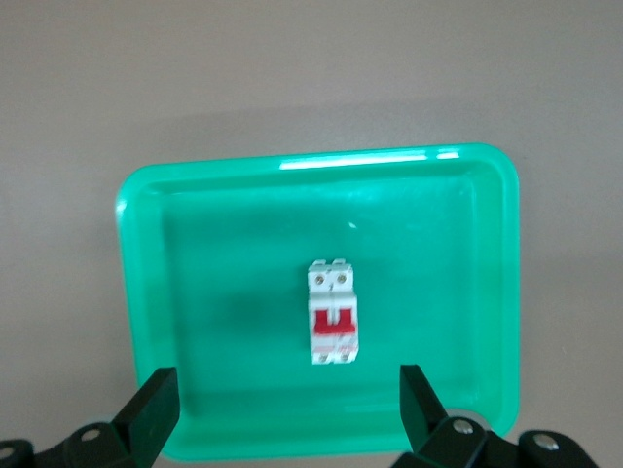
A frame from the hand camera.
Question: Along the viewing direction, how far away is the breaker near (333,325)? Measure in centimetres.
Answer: 28.1 cm from the camera.

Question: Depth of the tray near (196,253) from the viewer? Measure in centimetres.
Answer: It's about 34.3 cm away.

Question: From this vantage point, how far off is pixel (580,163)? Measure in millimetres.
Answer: Depth: 329 mm.

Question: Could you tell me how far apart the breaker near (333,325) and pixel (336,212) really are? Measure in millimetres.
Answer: Best guess: 104 mm.

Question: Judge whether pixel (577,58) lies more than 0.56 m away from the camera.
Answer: Nope

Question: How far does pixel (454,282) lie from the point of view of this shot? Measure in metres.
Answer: Depth: 0.343 m.

